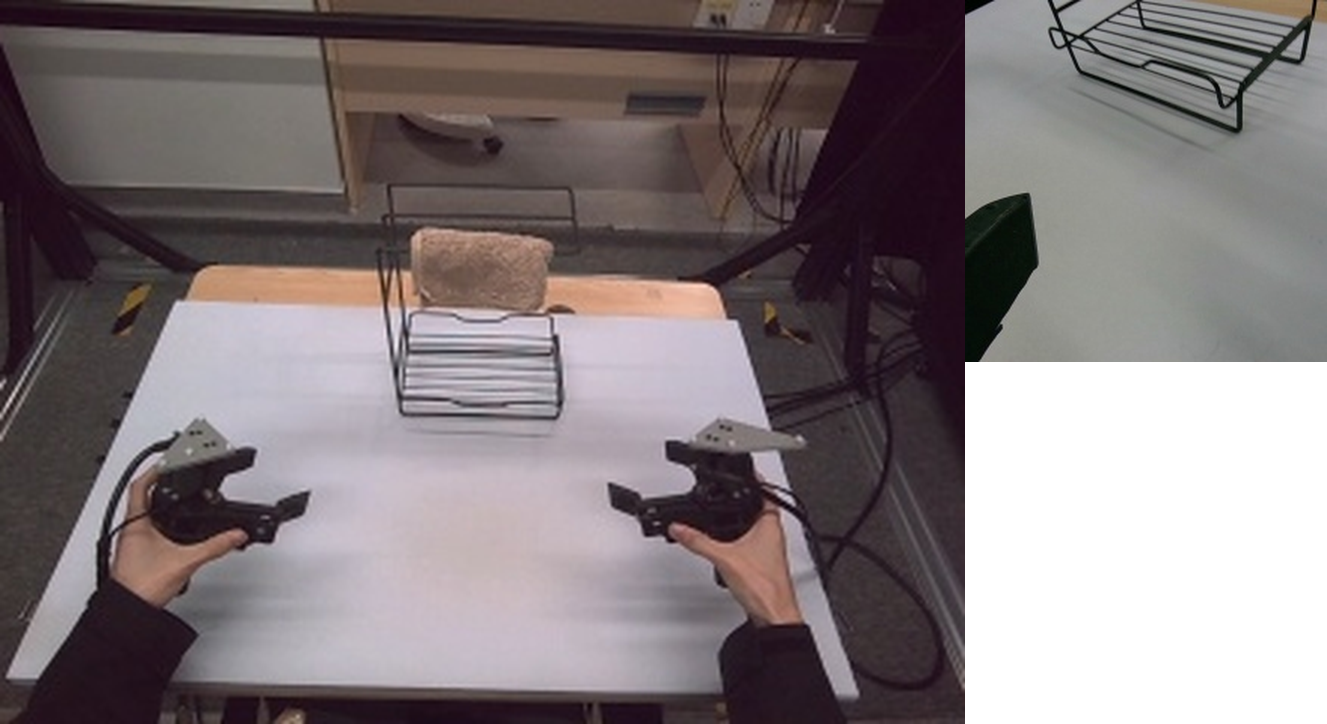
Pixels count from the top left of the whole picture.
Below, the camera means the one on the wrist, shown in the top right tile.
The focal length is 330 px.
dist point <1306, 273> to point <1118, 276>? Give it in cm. It comes to 10.3 centimetres.
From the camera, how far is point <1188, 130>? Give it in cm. I'd say 26.0 centimetres.
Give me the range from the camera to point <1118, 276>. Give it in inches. 7.5 inches, roughly.
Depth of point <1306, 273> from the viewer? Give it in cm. 16.8 centimetres, roughly.
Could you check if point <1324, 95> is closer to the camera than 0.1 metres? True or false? false
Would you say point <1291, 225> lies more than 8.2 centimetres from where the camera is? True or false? true
